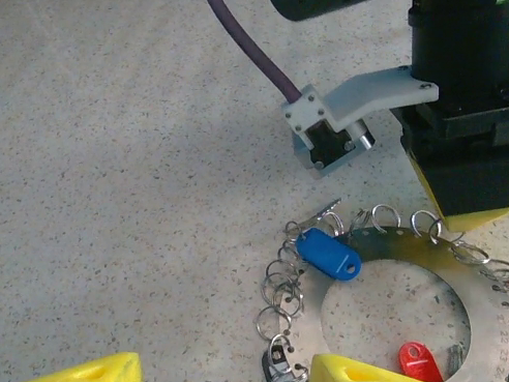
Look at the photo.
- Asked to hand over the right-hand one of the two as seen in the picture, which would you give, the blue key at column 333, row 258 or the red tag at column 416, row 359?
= the red tag
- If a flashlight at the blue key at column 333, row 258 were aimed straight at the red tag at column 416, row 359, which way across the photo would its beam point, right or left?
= right
